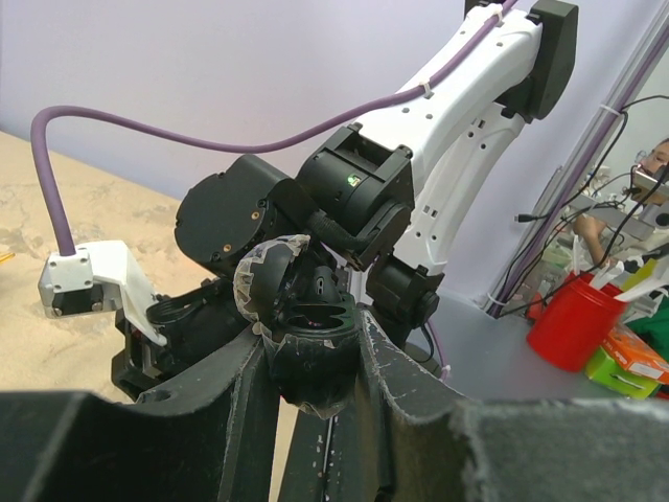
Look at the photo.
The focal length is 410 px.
<question>Can you tell how far the open dark case at (308, 315) is from the camera?</question>
<answer>4.4 in</answer>
<question>Could you estimate how far the point at (213, 331) is from the camera?</question>
<answer>10.5 in</answer>
<question>In this picture, how far from the camera is the point at (545, 254)?</question>
<answer>31.1 in</answer>
<question>Any idea how far the open dark case at (308, 315) is from the point at (571, 101)?</question>
<answer>29.3 in</answer>
